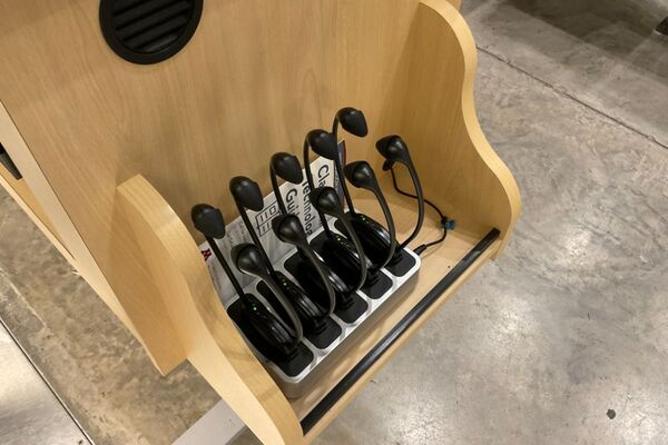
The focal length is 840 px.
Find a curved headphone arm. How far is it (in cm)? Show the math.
Location: (419, 205)
Endpoints: (412, 162), (412, 240)
Size in the image = 240 − 162 = 78 px
True size ≈ 8.6 cm
Depth = focal length × true size ÷ size in the image = 840 × 8.6 ÷ 78 = 92.6 cm
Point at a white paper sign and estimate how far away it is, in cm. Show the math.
Location: (265, 226)
Endpoints: (212, 278), (333, 167)
Size in the image = √((333 − 212)² + (278 − 167)²) = 164 px
True size ≈ 18.4 cm
Depth = focal length × true size ÷ size in the image = 840 × 18.4 ÷ 164 = 94.2 cm
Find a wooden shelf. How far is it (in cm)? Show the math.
Location: (404, 307)
Endpoints: (308, 432), (464, 225)
Size in the image = √((464 − 308)² + (432 − 225)²) = 259 px
True size ≈ 30.8 cm
Depth = focal length × true size ÷ size in the image = 840 × 30.8 ÷ 259 = 99.9 cm
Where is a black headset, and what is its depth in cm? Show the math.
Location: (335, 244)
Endpoints: (313, 130), (351, 302)
Size in the image = √((351 − 313)² + (302 − 130)²) = 176 px
True size ≈ 19.6 cm
Depth = focal length × true size ÷ size in the image = 840 × 19.6 ÷ 176 = 93.5 cm
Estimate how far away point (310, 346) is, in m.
0.901
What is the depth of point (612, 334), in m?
1.312
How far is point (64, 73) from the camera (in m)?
0.678
